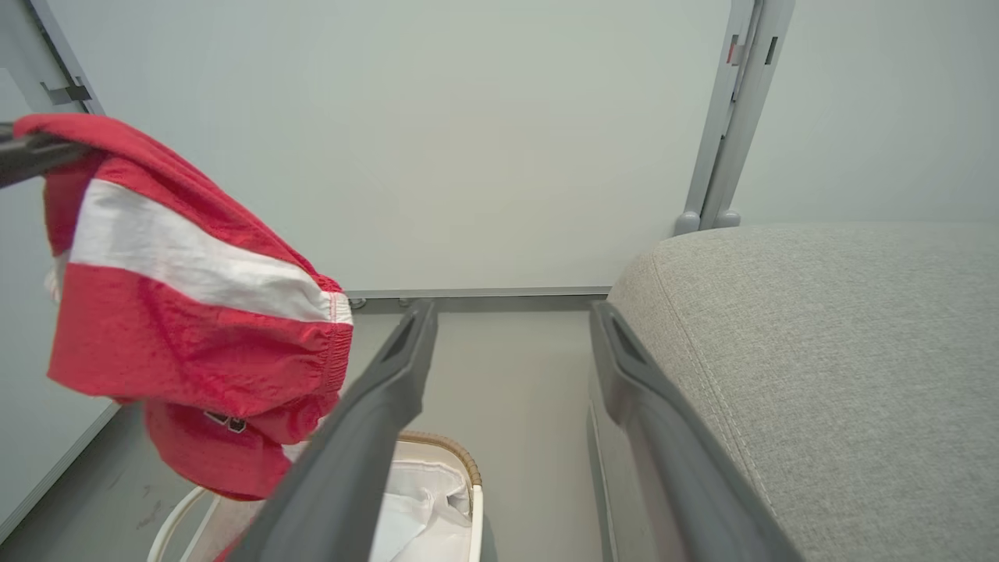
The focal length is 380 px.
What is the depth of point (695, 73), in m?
0.550
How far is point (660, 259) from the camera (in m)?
0.394
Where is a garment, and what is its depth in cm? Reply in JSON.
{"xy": [206, 326], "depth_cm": 18.5}
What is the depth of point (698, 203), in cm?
66.4
